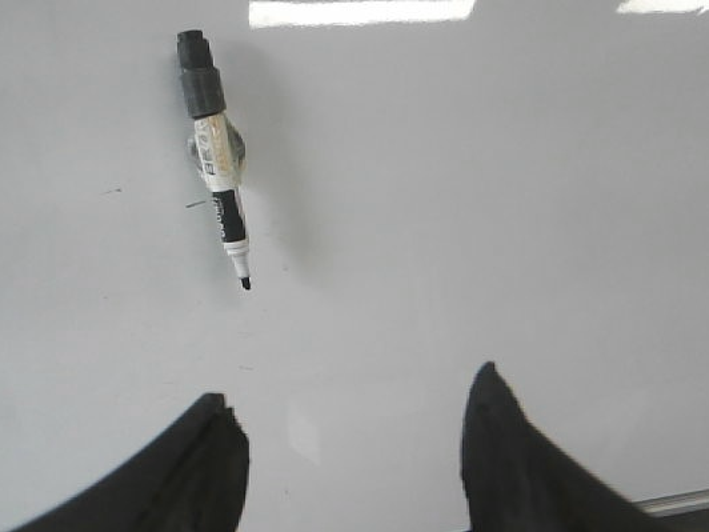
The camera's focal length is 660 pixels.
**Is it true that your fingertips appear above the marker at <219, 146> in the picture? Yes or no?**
No.

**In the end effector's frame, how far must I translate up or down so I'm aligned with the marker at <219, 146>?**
Up: 0.024 m.

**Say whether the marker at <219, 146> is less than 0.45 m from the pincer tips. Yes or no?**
Yes.

